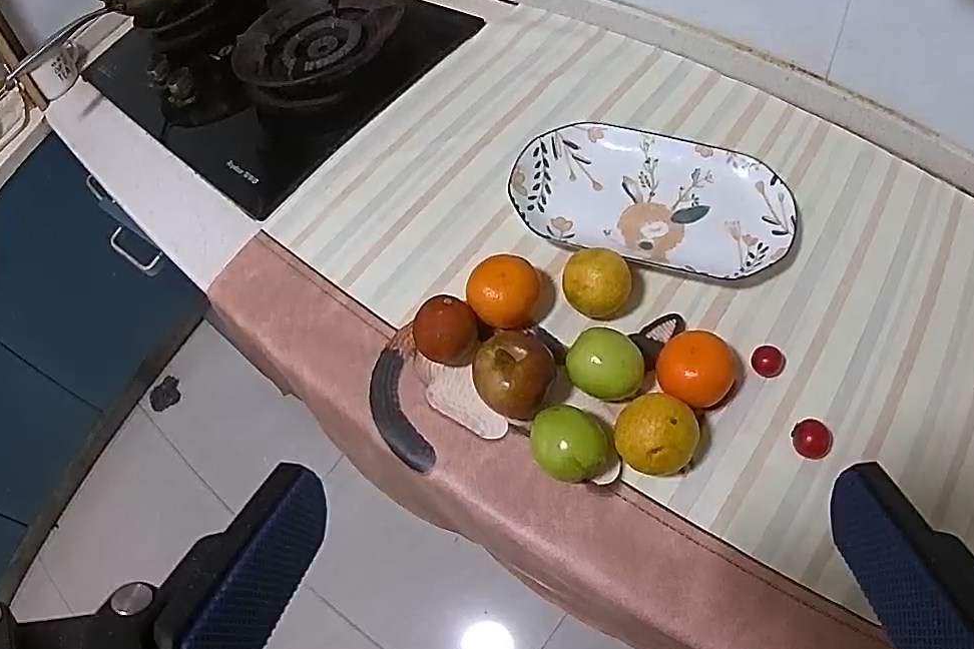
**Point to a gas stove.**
293,63

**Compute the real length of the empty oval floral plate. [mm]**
Around 285 millimetres long.

